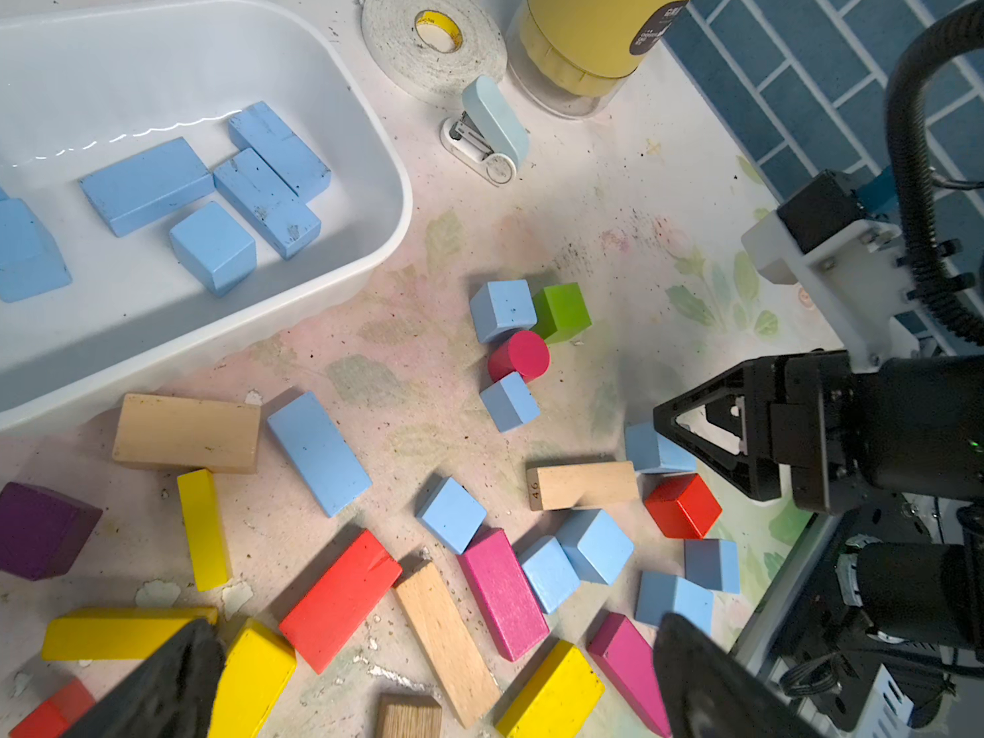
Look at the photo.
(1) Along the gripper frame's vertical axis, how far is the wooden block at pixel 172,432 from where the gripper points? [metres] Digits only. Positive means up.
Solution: -0.030
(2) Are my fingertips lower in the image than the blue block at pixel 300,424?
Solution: yes
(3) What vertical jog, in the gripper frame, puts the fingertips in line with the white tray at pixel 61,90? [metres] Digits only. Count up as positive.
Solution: 0.104
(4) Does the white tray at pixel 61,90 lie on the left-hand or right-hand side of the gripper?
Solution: left
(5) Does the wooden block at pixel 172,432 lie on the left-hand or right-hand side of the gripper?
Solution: left
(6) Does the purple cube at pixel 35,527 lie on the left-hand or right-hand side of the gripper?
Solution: left
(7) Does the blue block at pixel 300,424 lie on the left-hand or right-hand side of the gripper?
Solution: left
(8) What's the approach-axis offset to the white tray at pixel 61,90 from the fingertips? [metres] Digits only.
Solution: 0.200
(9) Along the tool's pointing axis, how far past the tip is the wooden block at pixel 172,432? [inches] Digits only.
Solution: 4.3
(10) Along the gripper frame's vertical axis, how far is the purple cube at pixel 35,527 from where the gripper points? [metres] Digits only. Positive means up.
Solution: -0.049
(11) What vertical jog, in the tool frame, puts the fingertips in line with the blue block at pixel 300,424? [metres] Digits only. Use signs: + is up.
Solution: -0.046
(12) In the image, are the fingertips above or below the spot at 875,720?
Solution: above
